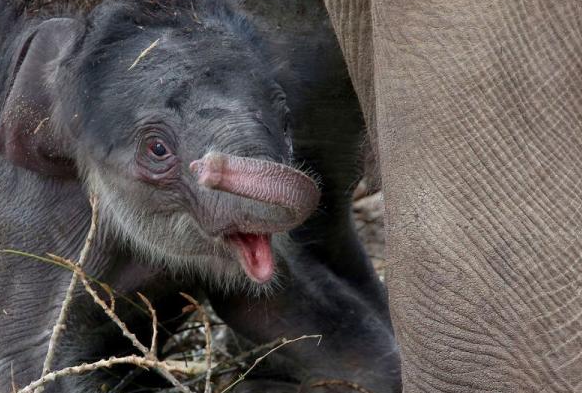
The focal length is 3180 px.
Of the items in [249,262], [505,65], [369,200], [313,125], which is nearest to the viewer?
[505,65]

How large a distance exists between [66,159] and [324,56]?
4.04 ft

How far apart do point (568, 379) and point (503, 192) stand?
13.0 inches

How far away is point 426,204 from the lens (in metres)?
4.98

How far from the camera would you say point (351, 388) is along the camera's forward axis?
22.6ft

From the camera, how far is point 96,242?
6.50 meters

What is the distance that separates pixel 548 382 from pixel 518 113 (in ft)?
1.42

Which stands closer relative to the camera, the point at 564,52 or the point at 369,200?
the point at 564,52

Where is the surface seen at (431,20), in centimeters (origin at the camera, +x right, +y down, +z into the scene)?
(22, -27, 491)

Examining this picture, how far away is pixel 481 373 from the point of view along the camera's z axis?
195 inches

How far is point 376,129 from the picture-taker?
5668mm

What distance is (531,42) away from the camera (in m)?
4.84

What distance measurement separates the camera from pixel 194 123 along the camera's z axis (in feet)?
19.4

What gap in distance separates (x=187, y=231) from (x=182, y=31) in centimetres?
39

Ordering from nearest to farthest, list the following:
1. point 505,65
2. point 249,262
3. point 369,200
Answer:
point 505,65 → point 249,262 → point 369,200

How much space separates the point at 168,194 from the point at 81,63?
1.03 ft

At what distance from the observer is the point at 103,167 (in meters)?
6.28

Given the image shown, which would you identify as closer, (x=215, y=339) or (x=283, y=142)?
(x=283, y=142)

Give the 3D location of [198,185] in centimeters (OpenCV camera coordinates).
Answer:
(-17, -2, 588)

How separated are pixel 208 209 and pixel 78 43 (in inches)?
23.6

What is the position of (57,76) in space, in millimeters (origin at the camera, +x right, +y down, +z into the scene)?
(-463, -238, 6313)

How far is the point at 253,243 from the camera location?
19.2 ft

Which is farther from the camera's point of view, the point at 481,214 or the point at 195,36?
the point at 195,36
